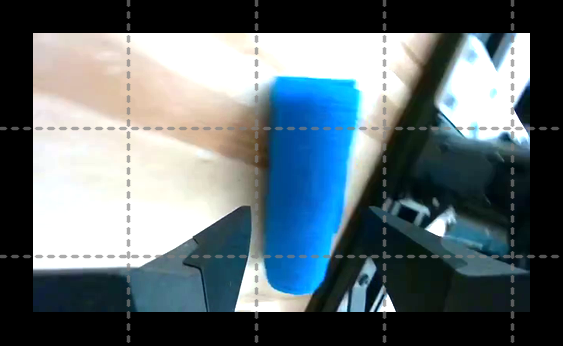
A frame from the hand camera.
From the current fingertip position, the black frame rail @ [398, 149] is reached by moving 0.069 m to the right, 0.010 m up and 0.076 m forward.
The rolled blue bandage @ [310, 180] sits 0.016 m from the gripper's fingertips.
